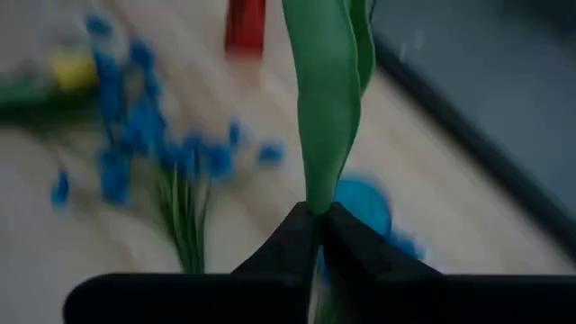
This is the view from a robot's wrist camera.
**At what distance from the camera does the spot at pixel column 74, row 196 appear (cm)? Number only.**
28.2

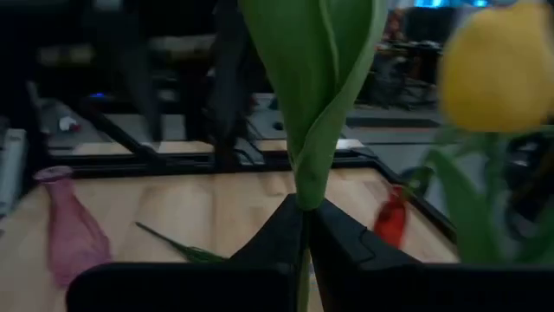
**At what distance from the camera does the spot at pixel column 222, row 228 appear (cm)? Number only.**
46.0

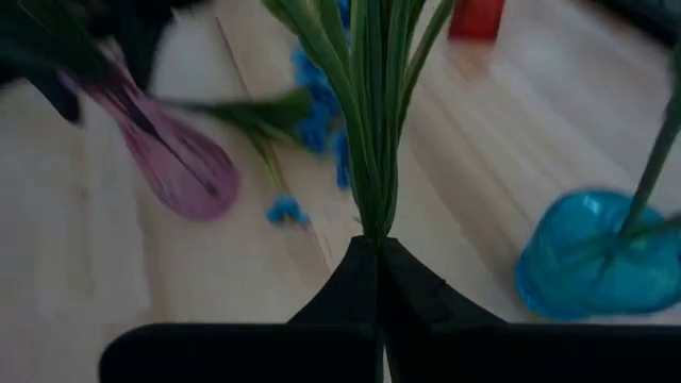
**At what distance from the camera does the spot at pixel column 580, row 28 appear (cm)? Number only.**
35.8

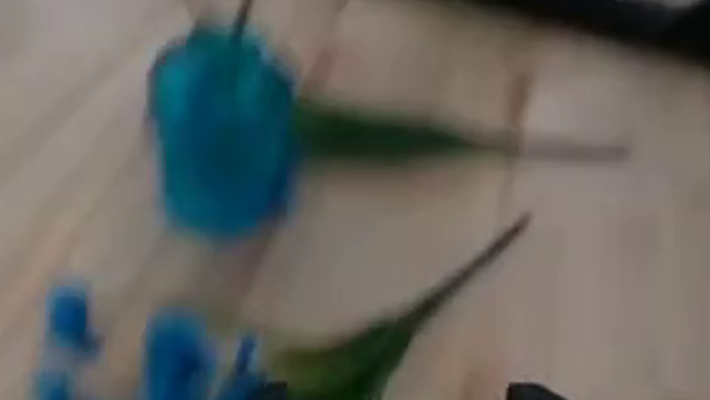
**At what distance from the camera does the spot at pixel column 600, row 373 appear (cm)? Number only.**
38.9

